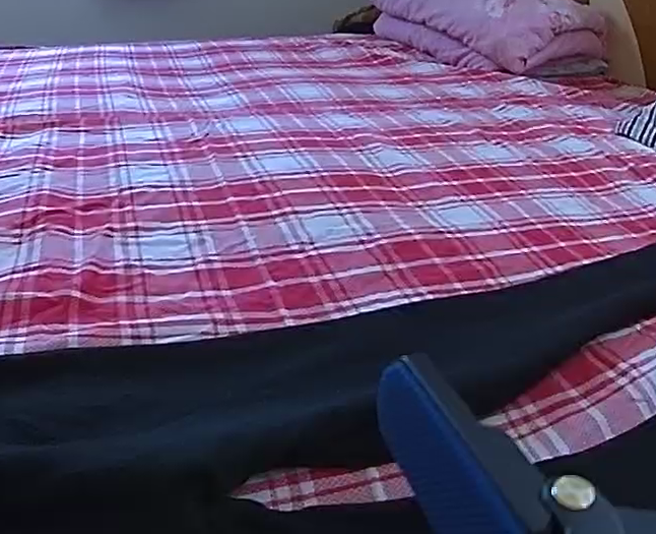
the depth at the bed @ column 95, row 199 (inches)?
approx. 24.4 in
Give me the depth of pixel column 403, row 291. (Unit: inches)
approx. 21.0 in
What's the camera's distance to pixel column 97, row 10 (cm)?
approx. 205.8 cm
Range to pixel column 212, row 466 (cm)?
approx. 32.6 cm
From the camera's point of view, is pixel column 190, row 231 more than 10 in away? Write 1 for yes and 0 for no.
1
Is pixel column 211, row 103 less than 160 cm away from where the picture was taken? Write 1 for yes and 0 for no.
1
